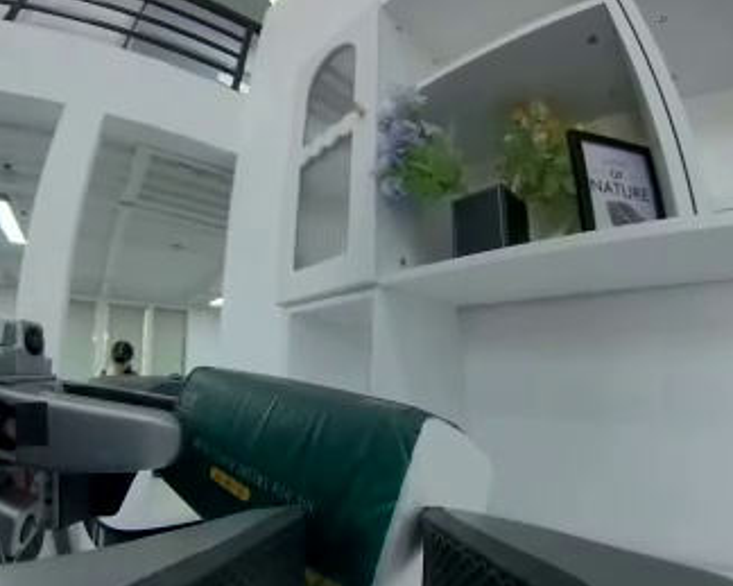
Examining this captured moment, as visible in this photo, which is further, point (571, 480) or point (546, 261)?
point (571, 480)

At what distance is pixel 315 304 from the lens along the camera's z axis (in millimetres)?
647

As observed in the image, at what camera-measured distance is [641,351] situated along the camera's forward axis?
0.44m

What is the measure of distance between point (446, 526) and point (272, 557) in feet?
0.17

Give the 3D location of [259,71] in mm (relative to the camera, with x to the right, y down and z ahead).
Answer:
(-658, -1376, 1916)

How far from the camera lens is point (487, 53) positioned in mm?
441

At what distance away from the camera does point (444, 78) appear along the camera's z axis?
50.0 centimetres

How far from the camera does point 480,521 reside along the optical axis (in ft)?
0.28

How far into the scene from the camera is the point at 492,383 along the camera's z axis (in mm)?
613

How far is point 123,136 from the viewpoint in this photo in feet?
5.32

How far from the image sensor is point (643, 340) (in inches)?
17.27

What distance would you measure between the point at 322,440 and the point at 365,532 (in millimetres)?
33

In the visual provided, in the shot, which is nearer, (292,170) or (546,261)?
(546,261)

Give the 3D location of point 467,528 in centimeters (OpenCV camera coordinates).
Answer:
(2.9, 6.7, 8.2)

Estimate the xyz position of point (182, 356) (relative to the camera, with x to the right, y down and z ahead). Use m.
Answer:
(-3.333, 1.084, 5.691)

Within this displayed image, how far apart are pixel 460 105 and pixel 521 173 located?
0.17 m

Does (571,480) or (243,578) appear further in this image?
(571,480)

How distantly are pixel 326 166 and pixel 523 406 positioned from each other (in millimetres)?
594

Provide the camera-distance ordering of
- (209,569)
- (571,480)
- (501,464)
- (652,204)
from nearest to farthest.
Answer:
(209,569) < (652,204) < (571,480) < (501,464)

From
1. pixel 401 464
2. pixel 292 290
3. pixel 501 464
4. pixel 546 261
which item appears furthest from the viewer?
pixel 292 290

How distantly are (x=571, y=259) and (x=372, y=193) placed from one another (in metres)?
0.32

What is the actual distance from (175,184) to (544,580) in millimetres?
2974

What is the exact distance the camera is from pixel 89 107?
136.8 centimetres
